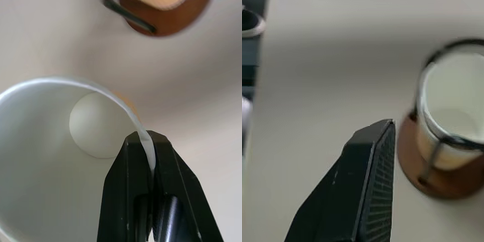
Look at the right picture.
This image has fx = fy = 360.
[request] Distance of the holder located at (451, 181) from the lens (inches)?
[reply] 12.9 inches.
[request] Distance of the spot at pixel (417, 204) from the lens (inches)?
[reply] 12.9 inches.
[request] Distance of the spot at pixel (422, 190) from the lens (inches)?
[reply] 13.0 inches.
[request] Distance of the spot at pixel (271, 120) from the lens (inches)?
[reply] 14.4 inches.
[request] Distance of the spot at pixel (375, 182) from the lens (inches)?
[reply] 2.8 inches.
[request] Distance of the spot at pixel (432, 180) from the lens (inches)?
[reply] 12.9 inches.
